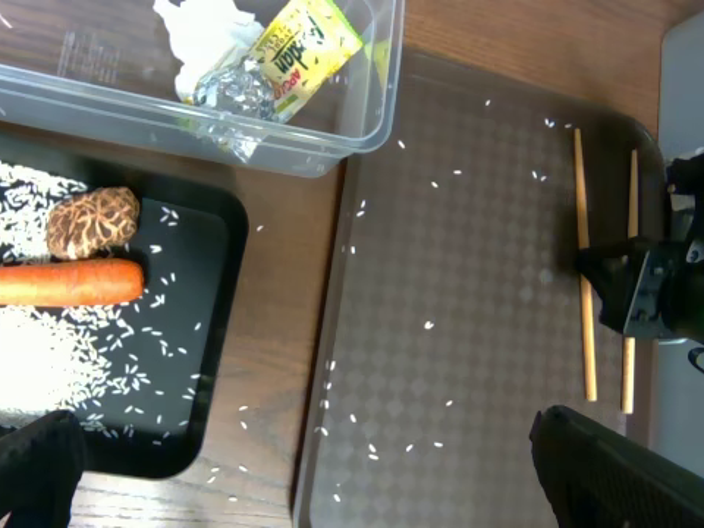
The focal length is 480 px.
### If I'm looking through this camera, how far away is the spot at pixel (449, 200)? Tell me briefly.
Its depth is about 40.1 cm.

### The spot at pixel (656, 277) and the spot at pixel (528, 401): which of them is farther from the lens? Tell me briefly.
Probably the spot at pixel (528, 401).

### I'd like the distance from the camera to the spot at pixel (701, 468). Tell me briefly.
That's 38.7 cm.

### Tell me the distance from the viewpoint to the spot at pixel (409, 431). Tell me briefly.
36.7 cm from the camera.

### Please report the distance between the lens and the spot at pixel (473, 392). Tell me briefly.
Close to 38.7 cm.

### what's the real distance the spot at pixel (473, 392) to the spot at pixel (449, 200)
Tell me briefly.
15.6 cm

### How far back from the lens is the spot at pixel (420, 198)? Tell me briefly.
39.3 cm.

